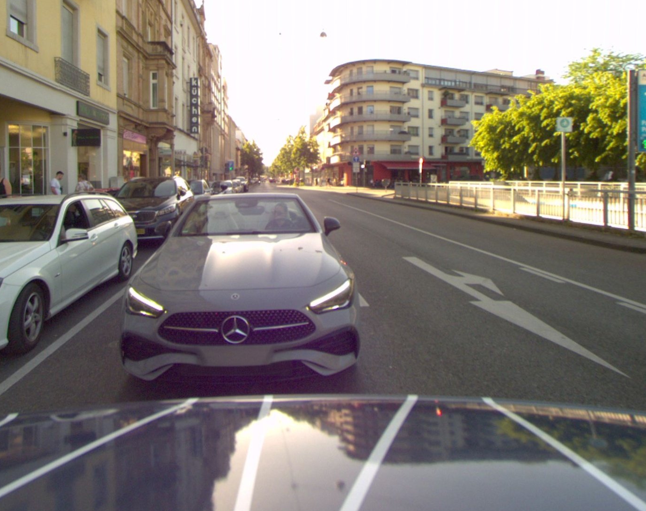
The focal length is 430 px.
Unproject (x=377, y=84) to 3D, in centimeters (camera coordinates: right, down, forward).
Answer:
(753, -2428, 5916)

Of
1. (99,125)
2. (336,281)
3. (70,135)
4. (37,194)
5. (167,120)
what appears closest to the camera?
(336,281)

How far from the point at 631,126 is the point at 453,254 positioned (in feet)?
19.1

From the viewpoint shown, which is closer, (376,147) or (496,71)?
(376,147)

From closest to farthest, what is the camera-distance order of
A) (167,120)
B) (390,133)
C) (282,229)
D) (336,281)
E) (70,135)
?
(336,281)
(282,229)
(70,135)
(167,120)
(390,133)

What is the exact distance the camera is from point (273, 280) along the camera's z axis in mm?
3344

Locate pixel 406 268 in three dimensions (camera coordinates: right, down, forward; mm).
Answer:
(1441, 186, 8085)

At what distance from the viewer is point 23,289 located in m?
3.73

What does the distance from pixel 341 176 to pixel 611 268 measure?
206 ft

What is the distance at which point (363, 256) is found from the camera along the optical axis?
9.22 meters

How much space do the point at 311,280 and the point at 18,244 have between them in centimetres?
429

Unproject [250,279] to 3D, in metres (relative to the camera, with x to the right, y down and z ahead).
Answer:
(-0.58, 0.18, 3.34)

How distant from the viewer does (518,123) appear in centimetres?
3177

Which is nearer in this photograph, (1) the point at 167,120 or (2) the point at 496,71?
(1) the point at 167,120

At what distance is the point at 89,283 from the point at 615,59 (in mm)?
53340

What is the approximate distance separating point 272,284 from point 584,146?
30420 millimetres

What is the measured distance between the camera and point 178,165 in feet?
99.1

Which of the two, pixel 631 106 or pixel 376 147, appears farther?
pixel 376 147

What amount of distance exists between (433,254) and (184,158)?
27.6 meters

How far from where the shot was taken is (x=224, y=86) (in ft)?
214

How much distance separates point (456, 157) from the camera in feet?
219

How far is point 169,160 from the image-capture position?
92.2 feet

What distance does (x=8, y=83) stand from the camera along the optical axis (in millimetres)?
9510
